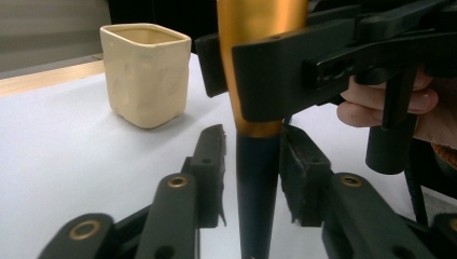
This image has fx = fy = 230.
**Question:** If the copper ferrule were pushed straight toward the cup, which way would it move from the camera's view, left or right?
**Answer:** Left.

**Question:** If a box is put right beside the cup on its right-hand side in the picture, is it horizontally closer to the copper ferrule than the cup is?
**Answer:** Yes.

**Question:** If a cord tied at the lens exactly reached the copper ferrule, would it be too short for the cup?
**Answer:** Yes.

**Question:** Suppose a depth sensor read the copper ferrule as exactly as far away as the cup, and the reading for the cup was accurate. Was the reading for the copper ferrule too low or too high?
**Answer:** Too high.

